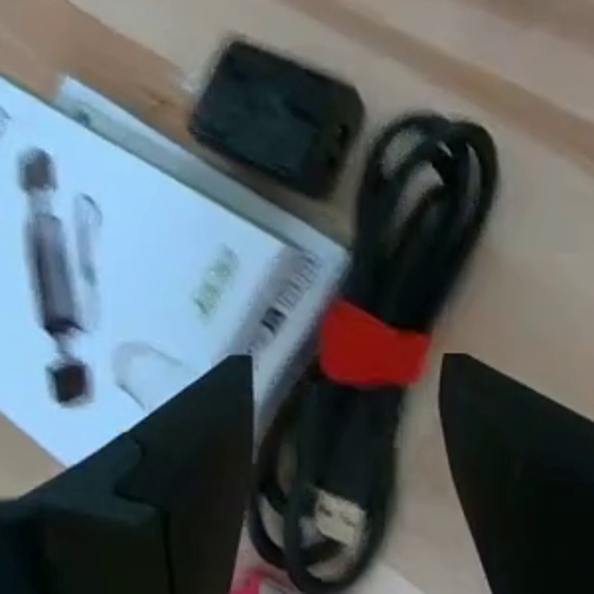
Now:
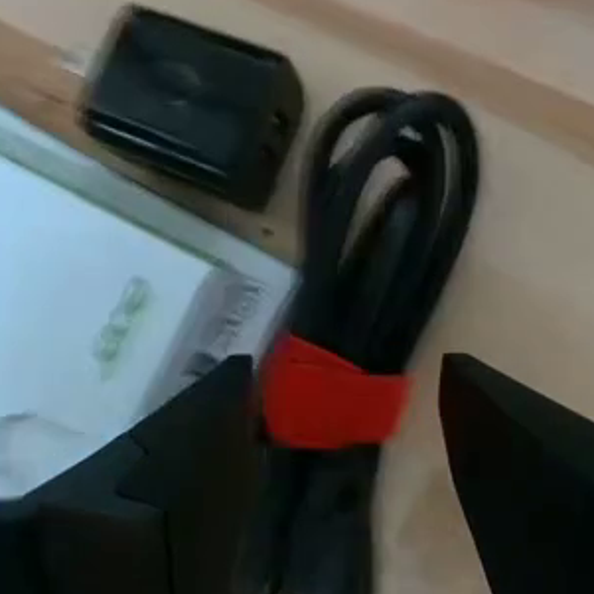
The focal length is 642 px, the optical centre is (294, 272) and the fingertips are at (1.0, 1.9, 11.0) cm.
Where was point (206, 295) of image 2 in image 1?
[277, 265]
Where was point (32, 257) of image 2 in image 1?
[148, 229]
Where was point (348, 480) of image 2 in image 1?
[378, 414]
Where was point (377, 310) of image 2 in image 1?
[409, 284]
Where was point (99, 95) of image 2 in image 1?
[202, 108]
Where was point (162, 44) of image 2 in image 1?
[254, 71]
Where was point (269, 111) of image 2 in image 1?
[334, 125]
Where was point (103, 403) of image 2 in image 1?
[200, 342]
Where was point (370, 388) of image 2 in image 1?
[399, 343]
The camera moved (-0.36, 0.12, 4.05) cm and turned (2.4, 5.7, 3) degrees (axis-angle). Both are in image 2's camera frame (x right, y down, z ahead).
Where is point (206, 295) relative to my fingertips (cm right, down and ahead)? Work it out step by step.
In image 1: (277, 265)
Lens distortion: small
Without the rotation = (277, 265) rotated by (-2.4, -5.7, -3) degrees = (213, 295)
Shift in x = 213 − 206 = 7 px, too small to triangulate
Depth by eye ≈ 12.6 cm
Right of the camera = (x − centre x) × depth / focal length = (206 − 294) × 12.6 / 642 = -1.7 cm
Down from the camera = (y − centre y) × depth / focal length = (295 − 272) × 12.6 / 642 = 0.5 cm
From the fingertips = (right, down, depth) − fingertips = (-1.7, 0.5, 12.6) − (1.0, 1.9, 11.0) = (-2.7, -1.4, 1.6) cm
Between the fingers? no
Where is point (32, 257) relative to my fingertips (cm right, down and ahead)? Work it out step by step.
In image 1: (148, 229)
Lens distortion: small
Without the rotation = (148, 229) rotated by (-2.4, -5.7, -3) degrees = (78, 265)
Shift in x = 78 − 32 = 46 px
Pixels from centre = 78 − 294 = -216 px
Depth = (focal length × move right − pixels from centre × move ahead) / shift = (642 × (-0.36) − (-216) × 4.05) / 46 = (-231.12 − (-874.8)) / 46 = 643.68 / 46 = 14.0 cm
Right of the camera = (x − centre x) × depth / focal length = (32 − 294) × 14.0 / 642 = -5.7 cm
Down from the camera = (y − centre y) × depth / focal length = (257 − 272) × 14.0 / 642 = -0.3 cm
From the fingertips = (right, down, depth) − fingertips = (-5.7, -0.3, 14.0) − (1.0, 1.9, 11.0) = (-6.7, -2.2, 3.0) cm
Between the fingers? no
